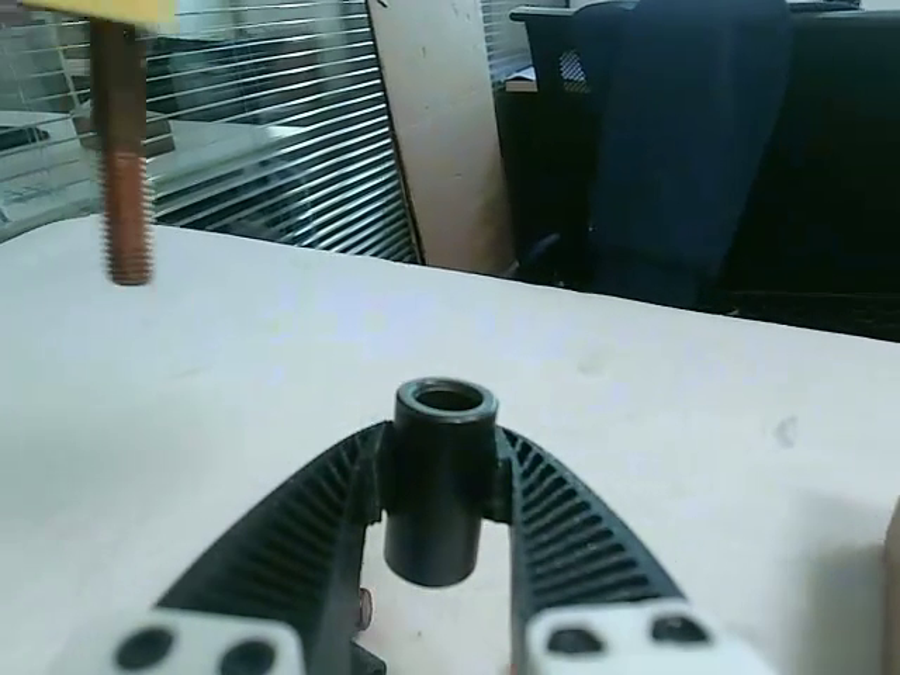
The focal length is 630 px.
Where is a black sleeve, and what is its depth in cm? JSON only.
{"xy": [440, 523], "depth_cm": 12.2}
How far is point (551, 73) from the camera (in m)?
0.59
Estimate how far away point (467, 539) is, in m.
0.12
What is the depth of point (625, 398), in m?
0.38
